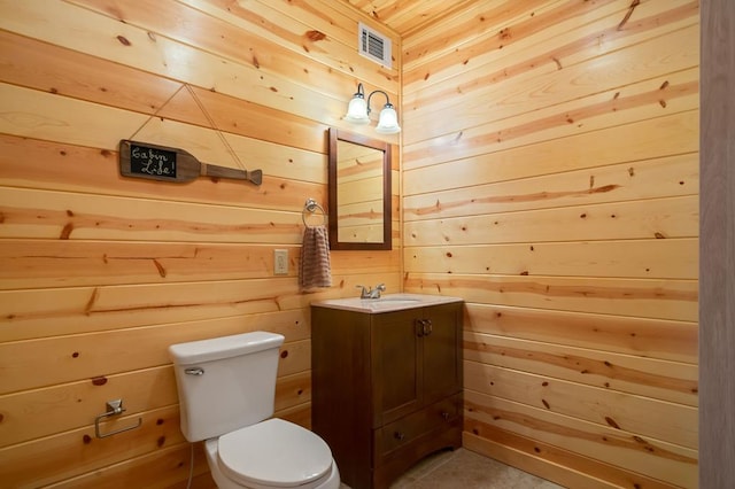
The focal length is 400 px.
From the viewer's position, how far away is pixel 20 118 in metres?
1.34

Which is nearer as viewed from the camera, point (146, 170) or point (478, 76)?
point (146, 170)

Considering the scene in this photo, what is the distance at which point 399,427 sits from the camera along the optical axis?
1909 millimetres

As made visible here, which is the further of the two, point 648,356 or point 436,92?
point 436,92

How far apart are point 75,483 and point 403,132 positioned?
7.81 ft

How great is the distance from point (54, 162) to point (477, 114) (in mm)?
1975

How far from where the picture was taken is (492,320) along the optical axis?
86.5 inches

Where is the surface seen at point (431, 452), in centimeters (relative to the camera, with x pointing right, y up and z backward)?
(34, -110, -212)

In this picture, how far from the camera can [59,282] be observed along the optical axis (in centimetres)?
141

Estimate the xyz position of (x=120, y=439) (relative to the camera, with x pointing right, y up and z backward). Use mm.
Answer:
(-943, -742, -1530)

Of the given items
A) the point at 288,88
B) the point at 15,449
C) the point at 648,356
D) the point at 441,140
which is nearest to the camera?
the point at 15,449

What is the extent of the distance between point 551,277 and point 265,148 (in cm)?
154

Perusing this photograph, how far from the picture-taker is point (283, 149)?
203 cm

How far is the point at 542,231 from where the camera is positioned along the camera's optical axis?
2.00m

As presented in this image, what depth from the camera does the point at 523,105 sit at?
2.09 metres

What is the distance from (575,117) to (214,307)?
1887 millimetres

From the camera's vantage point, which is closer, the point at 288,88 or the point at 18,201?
the point at 18,201

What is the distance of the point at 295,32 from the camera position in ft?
6.89

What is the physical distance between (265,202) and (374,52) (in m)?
1.26

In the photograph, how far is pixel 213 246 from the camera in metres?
1.78

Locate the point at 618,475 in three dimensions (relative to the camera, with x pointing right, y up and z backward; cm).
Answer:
(111, -102, -177)

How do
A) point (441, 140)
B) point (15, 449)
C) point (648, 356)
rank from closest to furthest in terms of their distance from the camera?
point (15, 449) < point (648, 356) < point (441, 140)

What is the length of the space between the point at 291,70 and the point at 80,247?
4.21 ft
